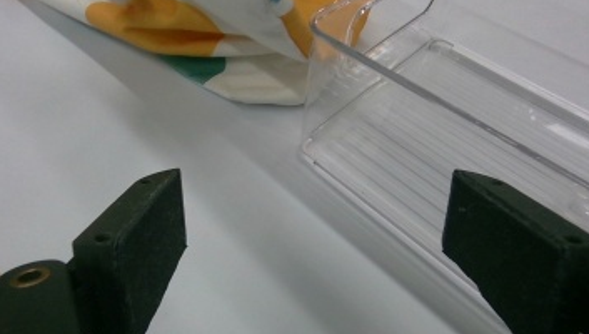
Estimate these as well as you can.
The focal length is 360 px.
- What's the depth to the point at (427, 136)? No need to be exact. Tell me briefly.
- Depth: 21 cm.
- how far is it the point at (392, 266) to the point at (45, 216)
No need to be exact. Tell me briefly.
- Roughly 16 cm in a straight line.
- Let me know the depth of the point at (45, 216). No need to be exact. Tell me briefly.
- Maybe 17 cm.
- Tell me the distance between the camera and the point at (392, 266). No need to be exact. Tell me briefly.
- Close to 17 cm.
